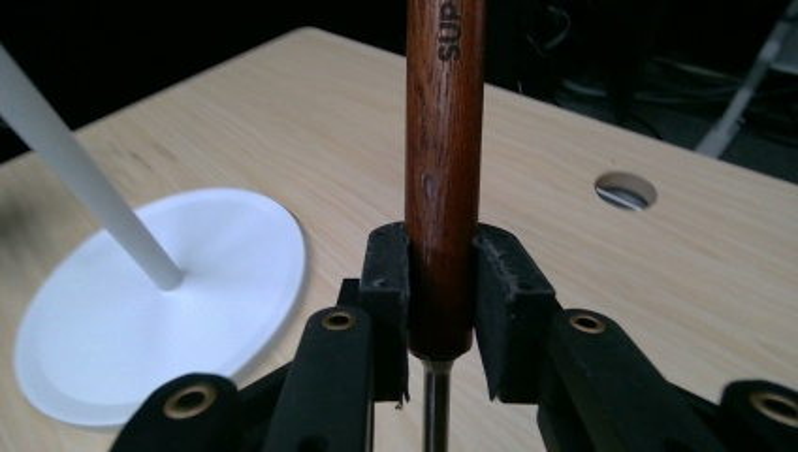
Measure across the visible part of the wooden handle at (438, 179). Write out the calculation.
Actual size ≈ 1.5 cm
Edge pixels: (407, 179), (478, 180)
Size in the image = √((478 - 407)² + (180 - 179)²) = 71 px
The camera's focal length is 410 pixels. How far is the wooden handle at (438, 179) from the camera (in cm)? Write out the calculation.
Depth = focal length · actual size / size in the image = 410 · 1.5 / 71 = 8.7 cm
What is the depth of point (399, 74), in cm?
52.0
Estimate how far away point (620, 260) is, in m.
0.30
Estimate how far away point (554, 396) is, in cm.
6.8
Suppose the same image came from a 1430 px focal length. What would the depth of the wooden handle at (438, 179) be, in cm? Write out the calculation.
Depth = focal length · actual size / size in the image = 1430 · 1.5 / 71 = 30.2 cm
